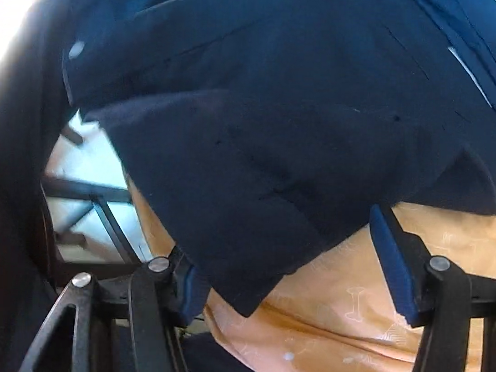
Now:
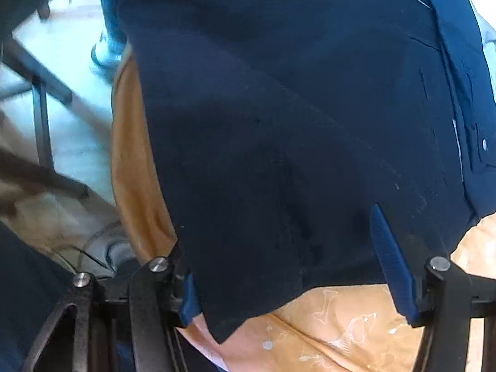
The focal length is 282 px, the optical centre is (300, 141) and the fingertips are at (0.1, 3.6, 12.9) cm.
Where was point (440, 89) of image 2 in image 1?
[417, 26]
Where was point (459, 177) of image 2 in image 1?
[484, 104]
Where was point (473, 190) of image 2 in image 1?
out of view
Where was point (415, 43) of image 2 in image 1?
out of view
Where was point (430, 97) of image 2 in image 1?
[409, 42]
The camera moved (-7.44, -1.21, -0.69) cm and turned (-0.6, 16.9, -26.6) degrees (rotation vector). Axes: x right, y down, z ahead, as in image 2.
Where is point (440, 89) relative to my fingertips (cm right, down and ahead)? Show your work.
Match in image 1: (417, 26)
Lens distortion: significant, but it mostly cancels in the depth
Without the rotation = (417, 26) rotated by (0.6, -16.9, 26.6) degrees = (366, 74)
Parallax in x = 366 - 440 = -74 px
Pixels from centre = 366 - 300 = 66 px
Depth = (focal length * move right - pixels from centre * move ahead) / parallax = (282 * (-7.44) - 66 * (-0.69)) / (-74) = (-2098.08 - (-45.54)) / (-74) = -2052.54 / (-74) = 27.7 cm
Right of the camera: about 15.3 cm
Down from the camera: about -5.8 cm
From the fingertips = (right, down, depth) - fingertips = (15.3, -5.8, 27.7) - (0.1, 3.6, 12.9) = (15.2, -9.4, 14.8) cm
Between the fingers? no
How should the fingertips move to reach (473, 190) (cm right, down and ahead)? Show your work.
Match in image 1: out of view, so can't triangulate
Depth by eye: about 28.9 cm
Right of the camera: about 20.7 cm
Down from the camera: about 5.9 cm
From the fingertips = (right, down, depth) - fingertips = (20.7, 5.9, 28.9) - (0.1, 3.6, 12.9) = (20.6, 2.3, 16.0) cm
Between the fingers? no
